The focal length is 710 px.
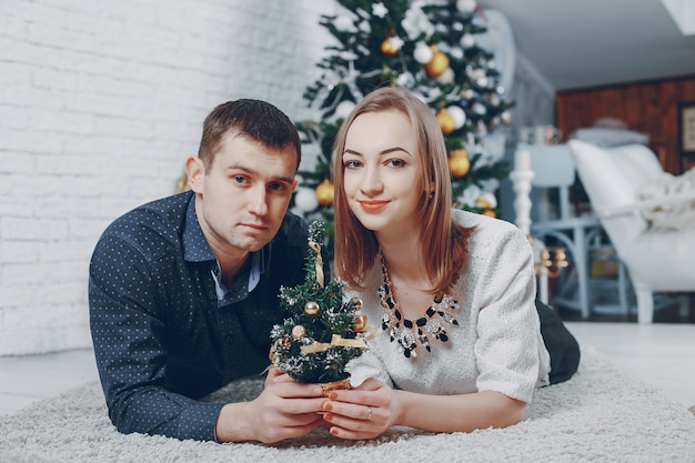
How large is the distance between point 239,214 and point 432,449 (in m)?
0.59

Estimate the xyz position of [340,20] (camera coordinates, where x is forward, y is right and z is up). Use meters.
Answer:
(3.25, -0.03, 0.96)

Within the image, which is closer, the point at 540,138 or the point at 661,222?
the point at 661,222

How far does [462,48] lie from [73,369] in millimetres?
2578

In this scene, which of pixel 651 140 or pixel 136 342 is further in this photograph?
pixel 651 140

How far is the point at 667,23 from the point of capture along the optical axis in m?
5.15

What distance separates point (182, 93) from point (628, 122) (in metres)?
5.22

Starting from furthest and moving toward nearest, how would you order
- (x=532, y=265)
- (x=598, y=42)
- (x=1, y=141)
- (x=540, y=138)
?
1. (x=598, y=42)
2. (x=540, y=138)
3. (x=1, y=141)
4. (x=532, y=265)

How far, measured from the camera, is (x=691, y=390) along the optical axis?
2.06 meters

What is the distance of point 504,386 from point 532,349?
0.11m

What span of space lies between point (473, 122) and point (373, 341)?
7.51ft

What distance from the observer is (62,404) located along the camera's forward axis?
1.82 metres

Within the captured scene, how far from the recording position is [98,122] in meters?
3.08

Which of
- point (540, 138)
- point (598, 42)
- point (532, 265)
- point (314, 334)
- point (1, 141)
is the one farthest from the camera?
point (598, 42)

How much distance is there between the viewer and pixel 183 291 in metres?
1.56

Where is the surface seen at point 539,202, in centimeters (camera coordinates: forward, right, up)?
(505, 136, 20)

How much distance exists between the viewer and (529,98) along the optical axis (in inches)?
254

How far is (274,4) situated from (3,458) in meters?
3.03

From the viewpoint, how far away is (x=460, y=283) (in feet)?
4.91

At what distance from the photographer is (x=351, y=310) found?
126 centimetres

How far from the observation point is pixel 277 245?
5.82ft

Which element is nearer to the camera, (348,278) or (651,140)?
(348,278)

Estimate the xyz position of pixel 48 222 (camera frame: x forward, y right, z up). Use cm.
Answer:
(293, -123, 4)
